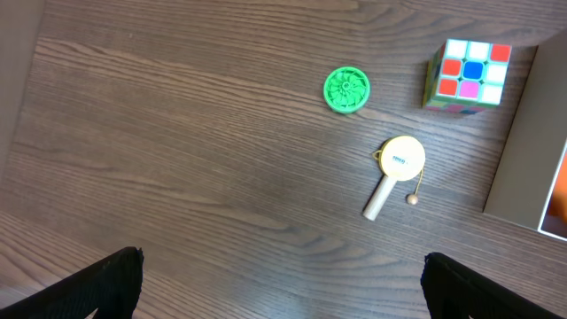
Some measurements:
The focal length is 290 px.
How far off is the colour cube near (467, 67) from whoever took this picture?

268 millimetres

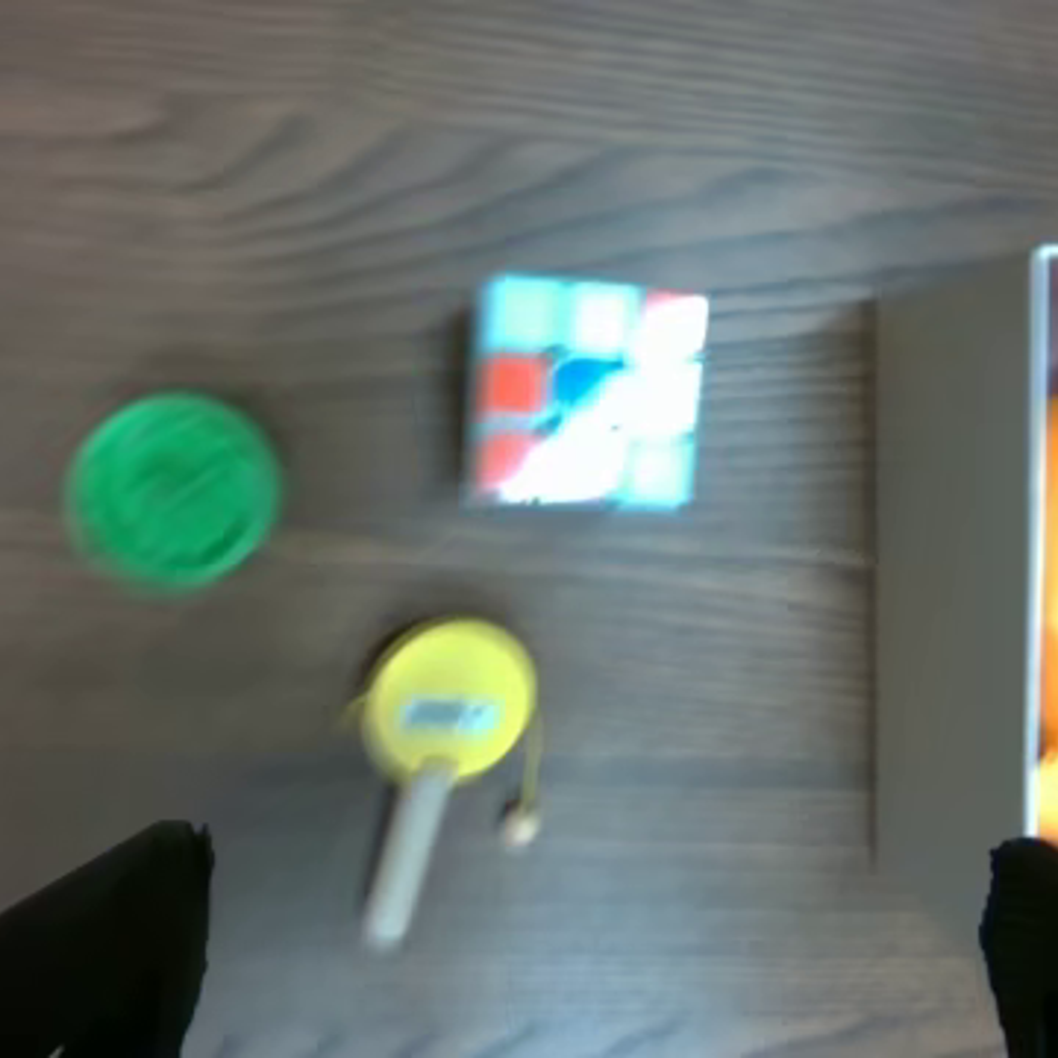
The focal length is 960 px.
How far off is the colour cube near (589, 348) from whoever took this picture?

241 millimetres

